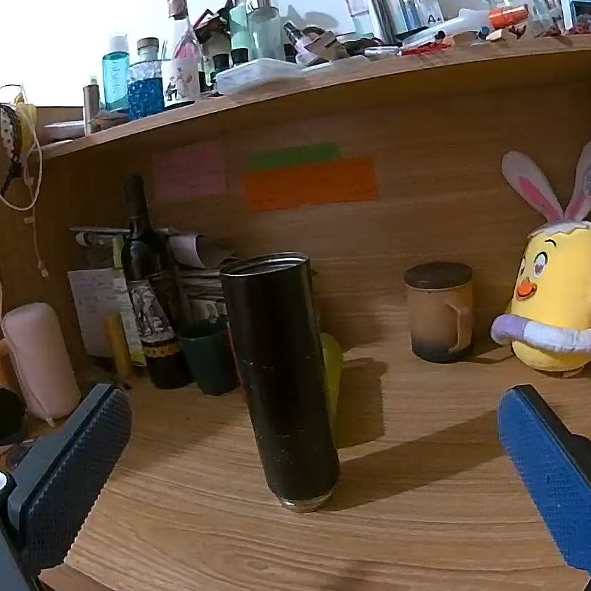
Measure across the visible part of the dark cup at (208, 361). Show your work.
Physical size ≈ 10.3 cm
Opposite edges: (201, 320), (214, 395)
Size in the image = √((214 − 201)² + (395 − 320)²) = 76 px
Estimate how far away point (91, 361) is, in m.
0.655
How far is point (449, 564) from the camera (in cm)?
24.1
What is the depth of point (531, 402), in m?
0.094
